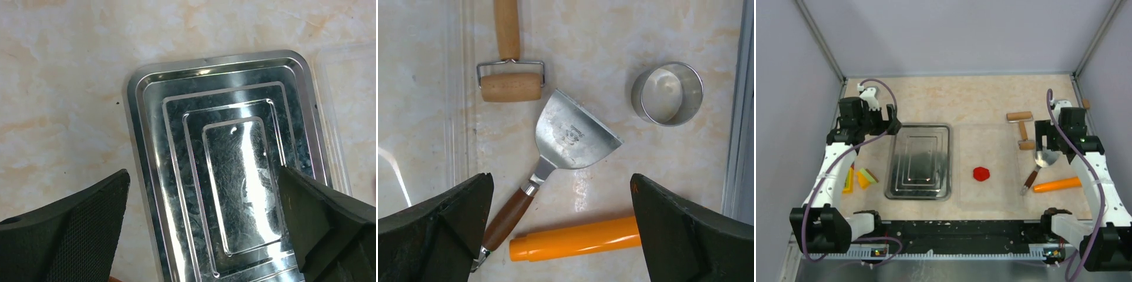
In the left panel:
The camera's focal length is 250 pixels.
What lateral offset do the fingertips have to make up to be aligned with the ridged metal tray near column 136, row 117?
8.9 centimeters to the left, more or less.
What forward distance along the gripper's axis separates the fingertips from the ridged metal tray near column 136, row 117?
14.3 centimeters.
